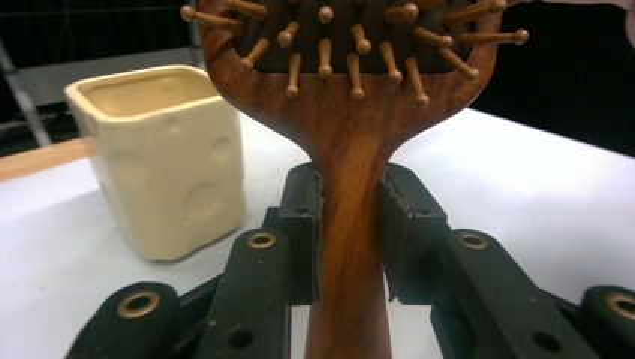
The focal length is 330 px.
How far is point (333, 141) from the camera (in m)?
0.084
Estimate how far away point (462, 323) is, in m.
0.061
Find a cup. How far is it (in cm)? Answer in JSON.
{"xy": [158, 121], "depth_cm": 17.0}
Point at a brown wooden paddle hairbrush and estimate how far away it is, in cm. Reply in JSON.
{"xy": [309, 59], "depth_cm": 8.0}
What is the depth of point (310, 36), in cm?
7.9
